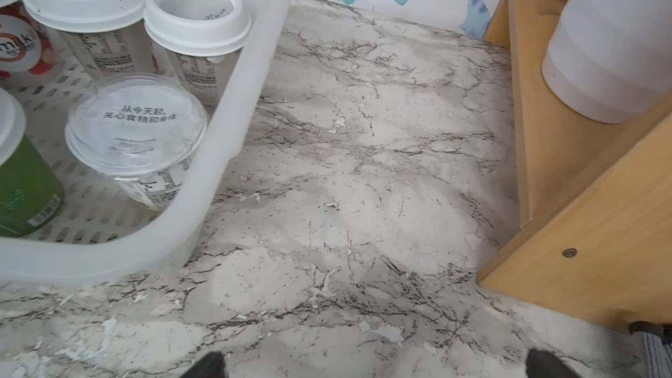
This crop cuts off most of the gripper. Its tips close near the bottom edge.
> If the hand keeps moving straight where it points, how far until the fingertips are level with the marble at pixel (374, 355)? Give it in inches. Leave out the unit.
3
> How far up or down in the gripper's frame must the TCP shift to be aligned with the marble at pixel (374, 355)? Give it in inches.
4 down
